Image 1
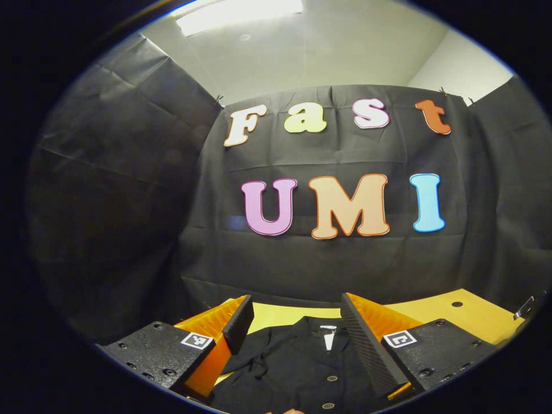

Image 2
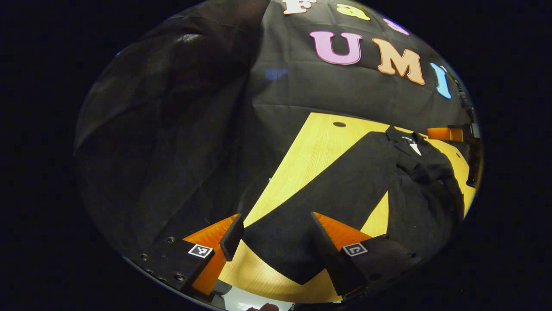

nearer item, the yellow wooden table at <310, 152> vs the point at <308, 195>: The point at <308, 195>
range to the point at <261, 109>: 87.4 centimetres
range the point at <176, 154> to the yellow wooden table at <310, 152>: 39.5 centimetres
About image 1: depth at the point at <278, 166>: 86.3 centimetres
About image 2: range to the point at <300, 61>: 60.6 centimetres
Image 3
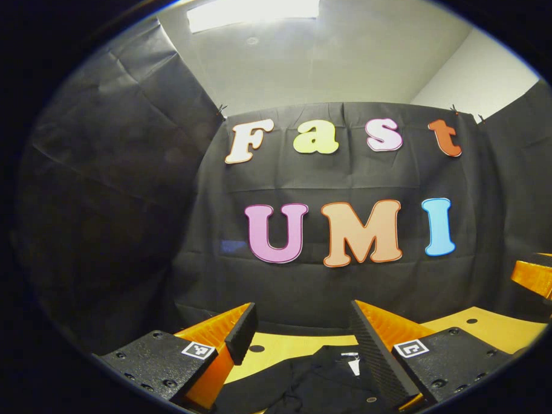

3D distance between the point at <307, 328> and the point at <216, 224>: 71.2 centimetres
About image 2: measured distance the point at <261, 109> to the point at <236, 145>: 36.2 centimetres
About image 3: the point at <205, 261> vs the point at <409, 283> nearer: The point at <409, 283>
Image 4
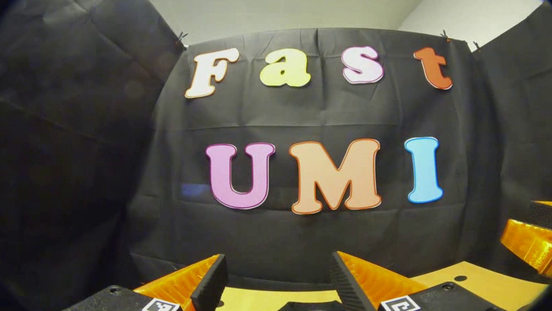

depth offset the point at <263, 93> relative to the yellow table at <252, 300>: 34.5 centimetres
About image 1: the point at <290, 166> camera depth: 83.4 centimetres
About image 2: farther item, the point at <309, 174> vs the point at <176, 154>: The point at <176, 154>
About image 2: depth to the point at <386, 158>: 27.1 centimetres
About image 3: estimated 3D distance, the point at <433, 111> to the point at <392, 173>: 59.0 centimetres
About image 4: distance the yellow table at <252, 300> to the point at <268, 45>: 121.7 centimetres
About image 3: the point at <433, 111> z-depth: 66.5 centimetres
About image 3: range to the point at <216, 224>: 93.7 centimetres
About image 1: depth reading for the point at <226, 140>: 105.7 centimetres
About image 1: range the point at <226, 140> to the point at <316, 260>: 93.6 centimetres
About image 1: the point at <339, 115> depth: 75.9 centimetres
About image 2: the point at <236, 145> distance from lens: 69.0 centimetres
